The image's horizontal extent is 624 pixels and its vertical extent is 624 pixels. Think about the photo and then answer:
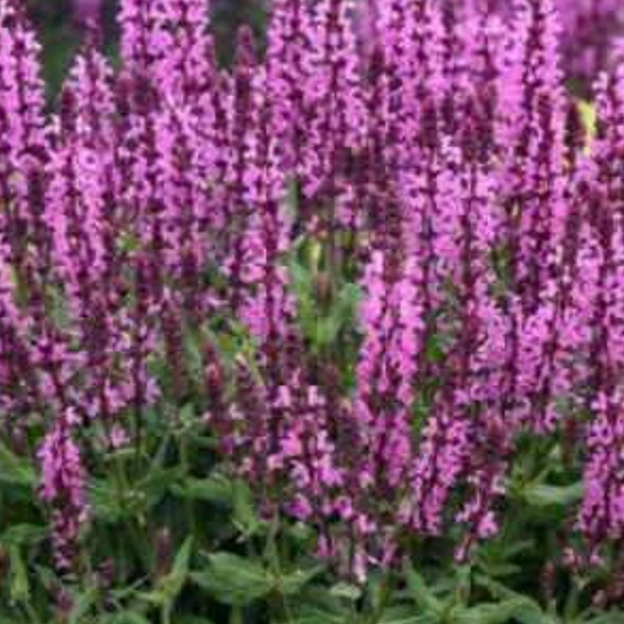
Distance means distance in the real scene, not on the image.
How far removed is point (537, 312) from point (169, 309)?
59 cm

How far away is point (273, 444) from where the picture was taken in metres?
3.36

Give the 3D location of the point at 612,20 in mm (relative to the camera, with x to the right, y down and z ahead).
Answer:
(884, -859, 6464)

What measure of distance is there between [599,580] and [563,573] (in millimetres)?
67

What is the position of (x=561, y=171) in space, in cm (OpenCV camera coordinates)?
(41, -23, 364)

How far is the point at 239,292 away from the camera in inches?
139

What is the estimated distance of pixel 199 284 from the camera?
11.3ft

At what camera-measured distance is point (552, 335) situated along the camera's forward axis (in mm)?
3336

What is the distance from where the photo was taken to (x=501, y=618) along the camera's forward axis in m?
3.36

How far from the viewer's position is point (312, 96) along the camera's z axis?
368cm

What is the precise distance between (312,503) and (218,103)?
0.73 meters

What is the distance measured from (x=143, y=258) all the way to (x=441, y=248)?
0.47m

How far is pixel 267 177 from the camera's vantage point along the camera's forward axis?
3.48 metres

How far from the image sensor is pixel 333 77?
369 cm

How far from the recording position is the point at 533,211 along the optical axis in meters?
3.56

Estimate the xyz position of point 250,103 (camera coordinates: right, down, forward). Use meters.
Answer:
(-0.10, -0.34, 3.59)

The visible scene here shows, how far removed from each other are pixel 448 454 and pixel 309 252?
700mm

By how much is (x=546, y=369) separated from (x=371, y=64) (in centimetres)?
66
